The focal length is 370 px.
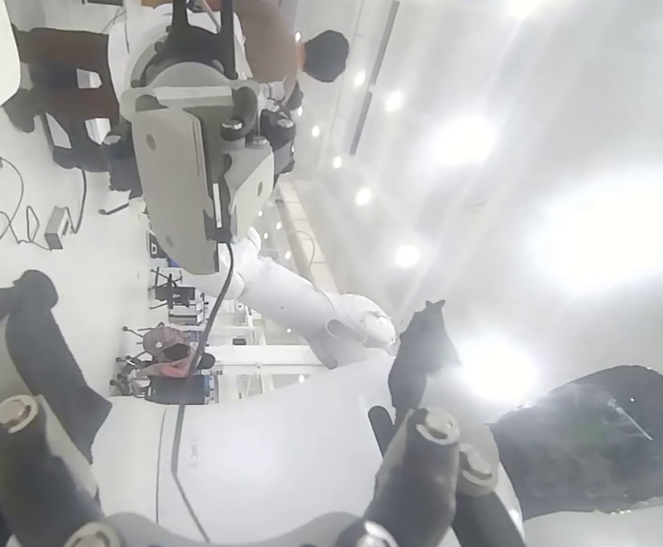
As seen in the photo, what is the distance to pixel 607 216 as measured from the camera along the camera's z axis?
396.9 cm

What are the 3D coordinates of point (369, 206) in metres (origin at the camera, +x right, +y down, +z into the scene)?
(0.483, -0.979, 6.106)

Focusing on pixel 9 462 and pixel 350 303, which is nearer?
pixel 9 462

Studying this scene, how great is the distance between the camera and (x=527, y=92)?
444.4 centimetres

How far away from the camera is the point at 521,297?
4489 mm

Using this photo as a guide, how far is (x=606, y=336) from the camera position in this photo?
3.95 metres

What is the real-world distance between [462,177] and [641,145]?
1501mm

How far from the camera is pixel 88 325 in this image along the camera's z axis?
2575 mm

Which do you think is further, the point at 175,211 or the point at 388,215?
the point at 388,215

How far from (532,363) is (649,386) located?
421.6cm

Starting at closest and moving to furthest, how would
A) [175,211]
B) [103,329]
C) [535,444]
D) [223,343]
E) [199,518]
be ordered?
[175,211] < [199,518] < [535,444] < [103,329] < [223,343]

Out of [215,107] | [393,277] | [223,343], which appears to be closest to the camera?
[215,107]

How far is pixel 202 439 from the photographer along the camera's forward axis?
40.8 centimetres

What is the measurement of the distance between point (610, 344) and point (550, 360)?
1.666ft

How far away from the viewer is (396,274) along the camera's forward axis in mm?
5733

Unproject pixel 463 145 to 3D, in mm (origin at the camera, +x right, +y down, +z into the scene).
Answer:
(1410, -1448, 4957)

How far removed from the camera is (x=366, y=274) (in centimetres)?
615.6

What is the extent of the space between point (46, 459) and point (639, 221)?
4.52 m

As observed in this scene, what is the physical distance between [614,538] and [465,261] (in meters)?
2.92

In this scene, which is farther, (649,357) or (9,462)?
(649,357)

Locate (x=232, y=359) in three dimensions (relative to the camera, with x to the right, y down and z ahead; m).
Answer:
(-1.374, 1.193, 4.791)

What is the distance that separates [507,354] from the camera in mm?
4571

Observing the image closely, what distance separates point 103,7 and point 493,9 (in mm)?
3946
